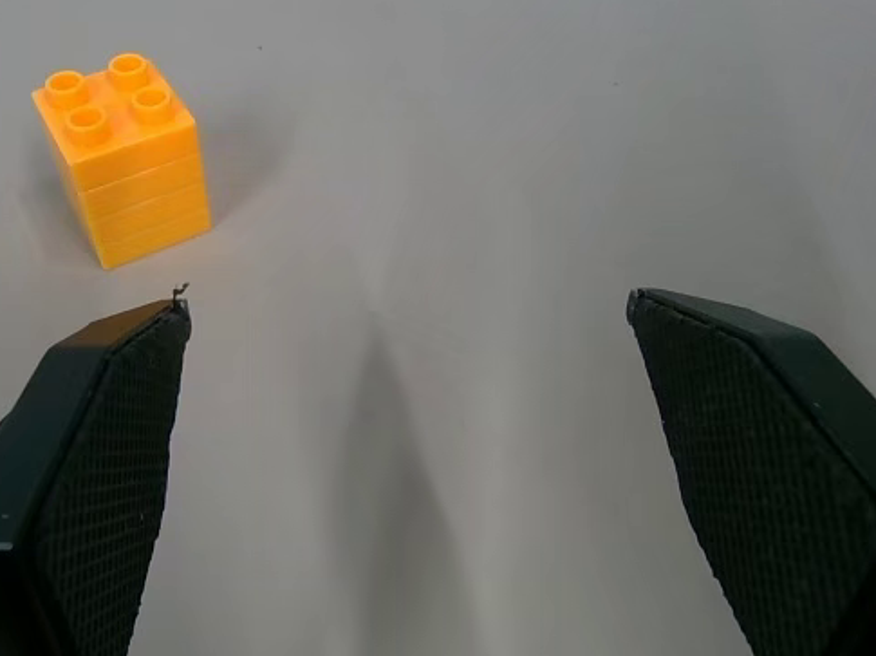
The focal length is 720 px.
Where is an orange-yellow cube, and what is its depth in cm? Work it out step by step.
Location: (121, 159)
Edge pixels: (99, 73), (167, 246)
Span in pixels = sqrt((167 - 99)**2 + (246 - 73)**2) = 186 px
Real span ~ 4.8 cm
Distance from the camera = focal length * real span / span in pixels = 720 * 4.8 / 186 = 18.6 cm
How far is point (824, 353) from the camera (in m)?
0.071
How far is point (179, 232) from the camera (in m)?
0.193
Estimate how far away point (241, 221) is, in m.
0.206
